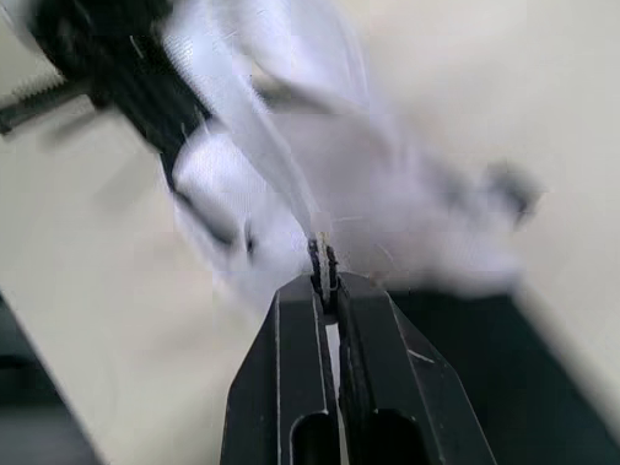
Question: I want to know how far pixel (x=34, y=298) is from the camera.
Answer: around 20.9 cm

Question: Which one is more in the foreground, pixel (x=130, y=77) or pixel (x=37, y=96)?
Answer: pixel (x=130, y=77)

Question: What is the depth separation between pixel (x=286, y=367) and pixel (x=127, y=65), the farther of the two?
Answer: around 10.7 cm

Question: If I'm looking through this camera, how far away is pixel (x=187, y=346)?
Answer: around 20.6 cm

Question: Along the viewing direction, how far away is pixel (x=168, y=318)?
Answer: around 21.0 cm

